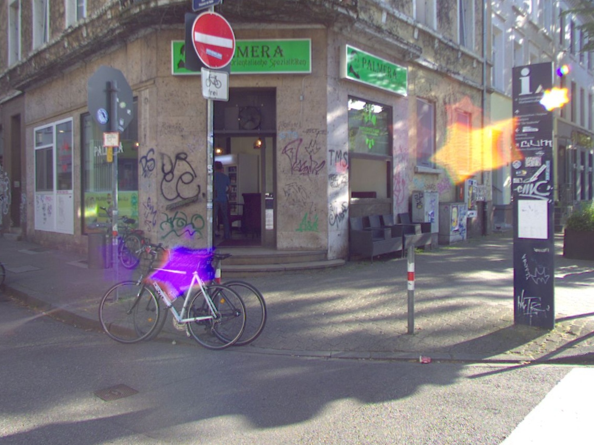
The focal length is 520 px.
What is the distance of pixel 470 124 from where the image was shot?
1539 centimetres

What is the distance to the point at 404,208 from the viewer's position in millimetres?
11800

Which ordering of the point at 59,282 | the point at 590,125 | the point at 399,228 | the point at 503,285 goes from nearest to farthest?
the point at 503,285
the point at 59,282
the point at 399,228
the point at 590,125

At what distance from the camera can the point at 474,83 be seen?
15.1 m

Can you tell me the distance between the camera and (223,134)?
928 centimetres

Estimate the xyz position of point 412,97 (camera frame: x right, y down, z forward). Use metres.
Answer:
(2.72, -2.87, 12.30)

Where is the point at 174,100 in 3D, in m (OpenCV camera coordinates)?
(-2.22, -2.15, 9.13)

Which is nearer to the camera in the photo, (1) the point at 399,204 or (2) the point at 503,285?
(2) the point at 503,285

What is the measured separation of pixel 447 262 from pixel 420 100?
434cm

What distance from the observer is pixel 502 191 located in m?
17.9

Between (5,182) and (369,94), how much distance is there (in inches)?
497

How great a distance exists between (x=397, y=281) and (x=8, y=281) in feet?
22.3

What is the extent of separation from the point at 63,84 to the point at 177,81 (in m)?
4.82

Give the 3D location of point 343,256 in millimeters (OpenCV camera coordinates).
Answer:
(859, 612, 9811)

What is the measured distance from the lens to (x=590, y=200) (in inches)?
1158

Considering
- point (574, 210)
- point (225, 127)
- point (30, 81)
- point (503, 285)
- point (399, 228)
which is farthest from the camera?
point (574, 210)

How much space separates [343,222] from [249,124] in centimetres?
251

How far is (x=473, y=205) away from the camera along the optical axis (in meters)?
14.5

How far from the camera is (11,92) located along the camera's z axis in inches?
610

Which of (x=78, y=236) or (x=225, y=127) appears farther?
(x=78, y=236)

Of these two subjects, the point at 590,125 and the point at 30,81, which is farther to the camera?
the point at 590,125

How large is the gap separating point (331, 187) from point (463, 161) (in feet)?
23.0

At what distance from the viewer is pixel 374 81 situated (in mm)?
10291
